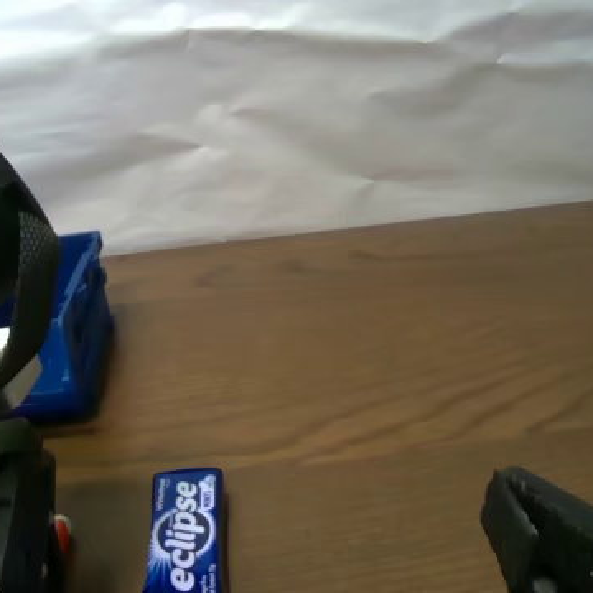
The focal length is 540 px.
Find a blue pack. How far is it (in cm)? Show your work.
Location: (188, 513)
Endpoints: (152, 530), (224, 530)
Span in pixels = 224 - 152 = 72 px
Actual span ~ 3.6 cm
Distance from the camera = focal length * actual span / span in pixels = 540 * 3.6 / 72 = 27.0 cm
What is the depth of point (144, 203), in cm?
59.1
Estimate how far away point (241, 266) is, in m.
0.568
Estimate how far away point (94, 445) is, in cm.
35.7
